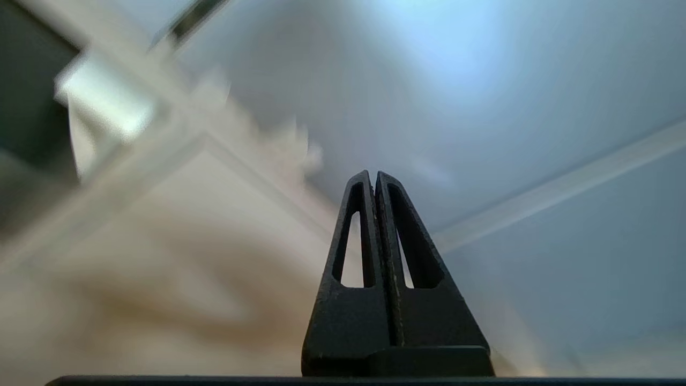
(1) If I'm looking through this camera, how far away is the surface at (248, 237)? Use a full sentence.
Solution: From the lens, the surface at (248, 237) is about 55.7 cm away.
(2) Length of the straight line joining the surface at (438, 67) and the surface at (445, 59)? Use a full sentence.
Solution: The direct distance between the surface at (438, 67) and the surface at (445, 59) works out to 1.2 cm.
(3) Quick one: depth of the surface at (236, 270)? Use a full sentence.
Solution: By my estimate, the surface at (236, 270) is 61.5 cm from the camera.
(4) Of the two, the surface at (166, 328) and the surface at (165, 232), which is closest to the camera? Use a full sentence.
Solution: Between the surface at (166, 328) and the surface at (165, 232), the one closer to the camera is the surface at (165, 232).
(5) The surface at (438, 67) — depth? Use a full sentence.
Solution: By my estimate, the surface at (438, 67) is 39.9 cm from the camera.
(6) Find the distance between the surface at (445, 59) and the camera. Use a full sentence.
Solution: The distance between the lens and the surface at (445, 59) is 39.3 cm.
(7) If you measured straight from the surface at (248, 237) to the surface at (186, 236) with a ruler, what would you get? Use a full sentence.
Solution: A straight line from the surface at (248, 237) to the surface at (186, 236) would be 9.6 cm long.
